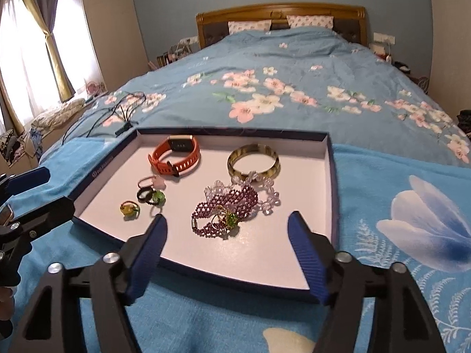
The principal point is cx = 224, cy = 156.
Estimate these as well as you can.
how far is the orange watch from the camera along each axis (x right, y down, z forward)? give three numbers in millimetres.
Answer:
(-61, -27, 286)
